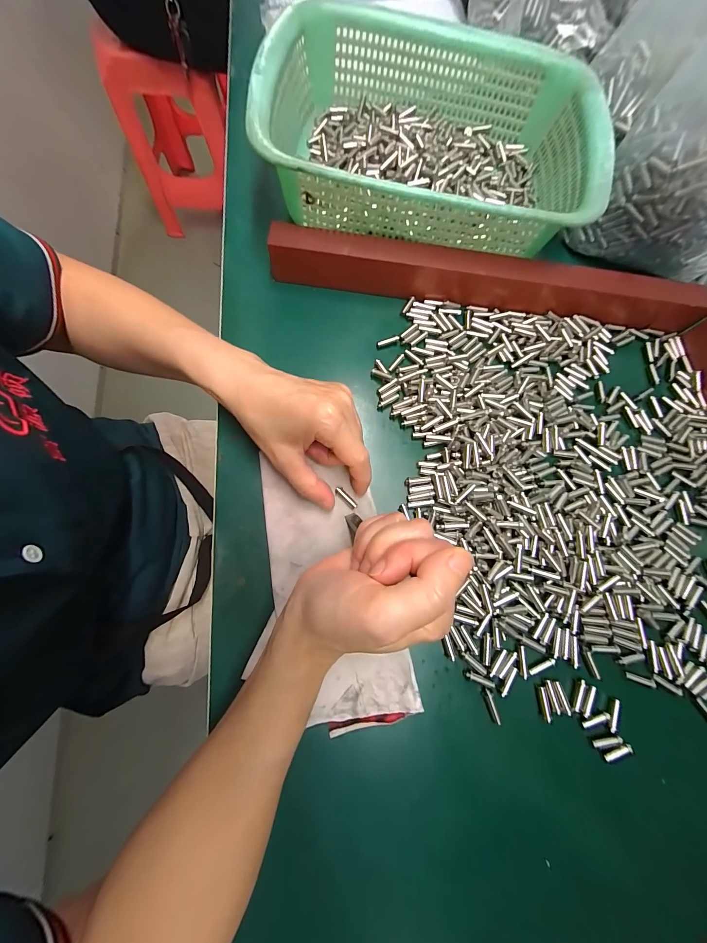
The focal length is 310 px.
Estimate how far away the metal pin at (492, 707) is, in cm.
21.4
